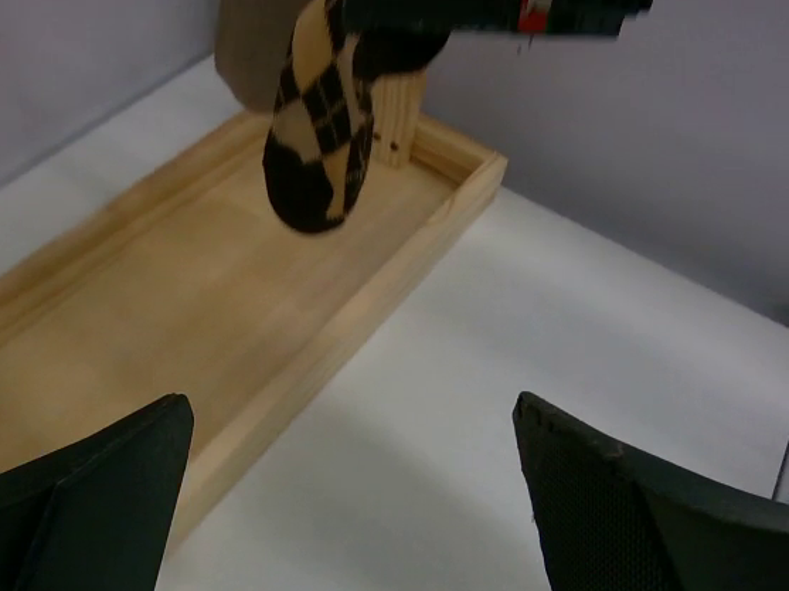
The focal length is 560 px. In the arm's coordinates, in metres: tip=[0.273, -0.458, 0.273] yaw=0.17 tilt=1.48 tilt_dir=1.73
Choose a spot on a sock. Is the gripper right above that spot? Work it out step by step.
Sock: pixel (322, 133)
Spot straight below the gripper: (329, 588)
Gap right in the image ≈ -0.011 m
Gap up in the image ≈ 0.182 m
Image right, in the arm's axes = (cos(yaw), sin(yaw)) = (cos(0.17), sin(0.17)) = (0.986, 0.169)
Image up, in the arm's axes = (-sin(yaw), cos(yaw)) = (-0.169, 0.986)
Move = gap right × image right + gap up × image up = -0.011 × (0.986, 0.169) + 0.182 × (-0.169, 0.986) = (-0.042, 0.178) m
New position = tip + move = (0.273, -0.458) + (-0.042, 0.178) = (0.231, -0.280) m
Distance to move = √((-0.042)² + 0.178²) = 0.183 m
Lined up (within 0.02 m)? 0.183 ≥ 0.02, so no
